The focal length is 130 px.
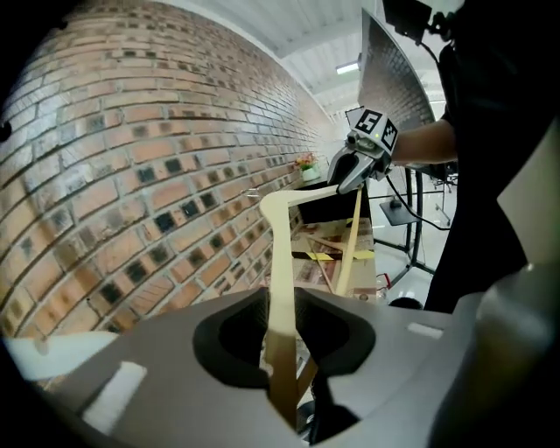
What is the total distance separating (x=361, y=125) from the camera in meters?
0.215

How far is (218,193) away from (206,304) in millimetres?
390

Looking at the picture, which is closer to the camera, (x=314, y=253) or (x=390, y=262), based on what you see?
(x=314, y=253)

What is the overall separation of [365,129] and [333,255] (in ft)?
1.431

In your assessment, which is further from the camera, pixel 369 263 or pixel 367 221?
pixel 367 221

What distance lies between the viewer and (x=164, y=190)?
261 mm

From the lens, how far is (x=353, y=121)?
54.75 inches

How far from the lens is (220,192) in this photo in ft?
1.312

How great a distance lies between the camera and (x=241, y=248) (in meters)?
0.452

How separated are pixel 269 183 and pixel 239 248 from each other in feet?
1.130

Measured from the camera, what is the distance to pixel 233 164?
1.470ft

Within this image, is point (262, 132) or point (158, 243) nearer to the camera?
point (158, 243)

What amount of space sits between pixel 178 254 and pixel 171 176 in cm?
20.3

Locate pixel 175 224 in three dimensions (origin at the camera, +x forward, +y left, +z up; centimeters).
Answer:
(28.3, 26.1, -0.3)

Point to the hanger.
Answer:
[280,262]

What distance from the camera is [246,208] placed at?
486 millimetres

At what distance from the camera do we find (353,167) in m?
0.246

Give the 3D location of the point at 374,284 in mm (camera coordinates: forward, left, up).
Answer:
(304, -270, -175)
